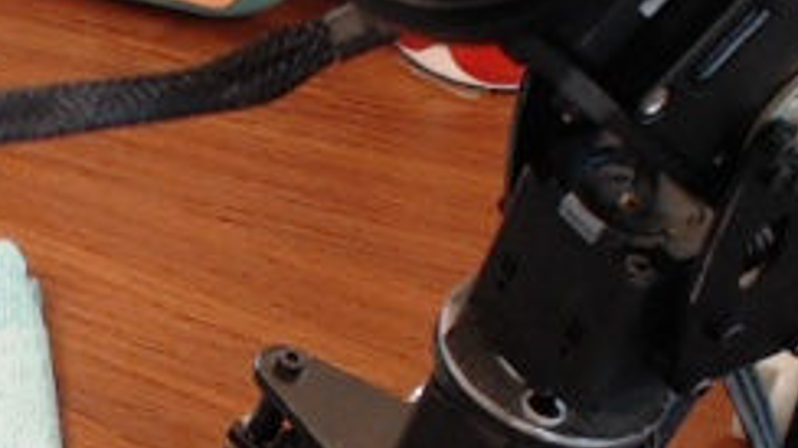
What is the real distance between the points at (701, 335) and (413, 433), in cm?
6.0
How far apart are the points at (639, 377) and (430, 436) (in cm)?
3.9
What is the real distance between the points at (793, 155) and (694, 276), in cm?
2.3
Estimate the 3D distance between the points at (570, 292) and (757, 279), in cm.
2.7
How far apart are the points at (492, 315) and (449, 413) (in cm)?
2.1
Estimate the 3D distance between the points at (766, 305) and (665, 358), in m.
0.02
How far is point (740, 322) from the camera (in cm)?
29.9
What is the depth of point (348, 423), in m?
0.37
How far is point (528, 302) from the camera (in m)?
0.31
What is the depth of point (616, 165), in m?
0.30
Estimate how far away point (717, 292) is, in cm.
28.7
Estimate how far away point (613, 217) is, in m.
0.29
